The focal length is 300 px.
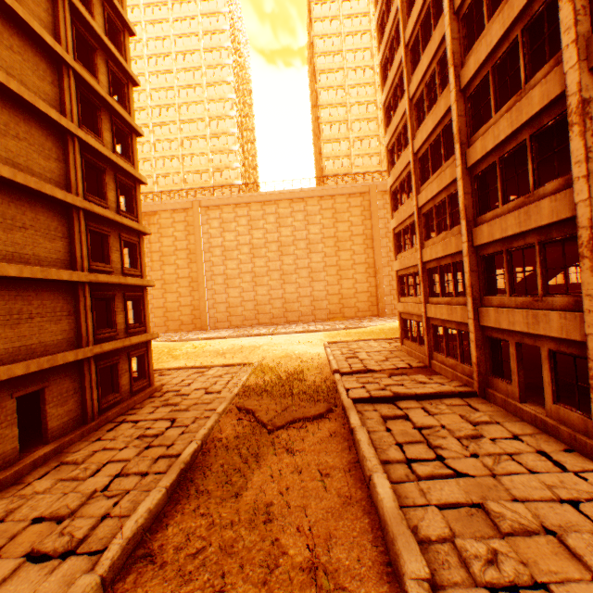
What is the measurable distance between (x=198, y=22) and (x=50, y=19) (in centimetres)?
5425

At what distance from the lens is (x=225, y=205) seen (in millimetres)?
42000

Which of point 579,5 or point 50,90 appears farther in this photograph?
point 50,90

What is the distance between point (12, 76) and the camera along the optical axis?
1017 cm

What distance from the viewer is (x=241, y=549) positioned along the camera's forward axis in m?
5.66

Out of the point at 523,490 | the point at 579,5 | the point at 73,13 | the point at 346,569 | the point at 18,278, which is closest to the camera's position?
the point at 346,569

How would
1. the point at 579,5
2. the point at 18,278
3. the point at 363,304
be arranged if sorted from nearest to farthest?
the point at 579,5 → the point at 18,278 → the point at 363,304

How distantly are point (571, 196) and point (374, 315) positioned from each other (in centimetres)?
3491

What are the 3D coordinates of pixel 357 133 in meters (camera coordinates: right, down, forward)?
(10.36, -27.76, 50.62)

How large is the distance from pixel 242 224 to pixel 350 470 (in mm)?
38354

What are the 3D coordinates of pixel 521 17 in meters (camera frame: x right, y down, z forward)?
(6.32, -7.85, 8.34)

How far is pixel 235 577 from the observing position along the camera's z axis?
16.6 ft

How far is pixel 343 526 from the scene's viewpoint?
5.93 metres

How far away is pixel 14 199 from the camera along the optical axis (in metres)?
9.91

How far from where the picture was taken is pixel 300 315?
4172cm

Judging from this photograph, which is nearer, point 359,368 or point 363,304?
point 359,368

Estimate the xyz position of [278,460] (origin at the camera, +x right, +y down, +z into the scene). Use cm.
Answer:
(-54, 488, 885)

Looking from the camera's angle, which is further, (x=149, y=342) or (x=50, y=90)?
(x=149, y=342)

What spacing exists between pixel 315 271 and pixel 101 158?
29963 mm

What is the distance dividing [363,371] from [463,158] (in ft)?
36.7

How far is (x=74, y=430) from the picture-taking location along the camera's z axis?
11.5 meters

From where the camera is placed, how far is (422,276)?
647 inches

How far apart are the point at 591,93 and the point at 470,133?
5119mm
